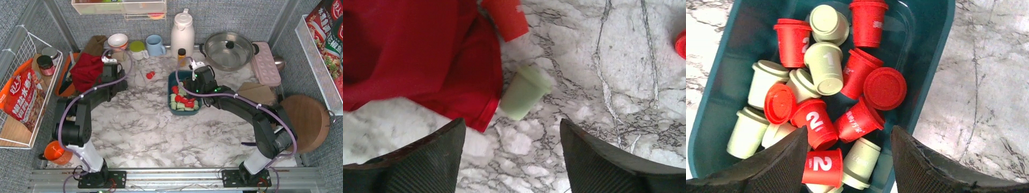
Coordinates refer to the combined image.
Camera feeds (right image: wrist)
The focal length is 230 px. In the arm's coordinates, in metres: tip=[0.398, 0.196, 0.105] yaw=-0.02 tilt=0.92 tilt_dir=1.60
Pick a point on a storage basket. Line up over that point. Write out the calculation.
Storage basket: pixel (939, 34)
Where the gripper would land: (850, 128)
Error right in the picture ≈ 0.070 m
Error up in the picture ≈ 0.072 m
Picture right, in the arm's axes = (cos(yaw), sin(yaw)) = (cos(-0.02), sin(-0.02)) = (1.000, -0.020)
Picture up, in the arm's axes = (-sin(yaw), cos(yaw)) = (0.020, 1.000)
Move = error right × picture right + error up × picture up = 0.070 × (1.000, -0.020) + 0.072 × (0.020, 1.000) = (0.071, 0.071) m
Goal = tip + move = (0.398, 0.196) + (0.071, 0.071) = (0.469, 0.267) m
Distance to move = √(0.071² + 0.071²) = 0.100 m
Lined up before the move (within 0.02 m)? 0.100 ≥ 0.02, so no
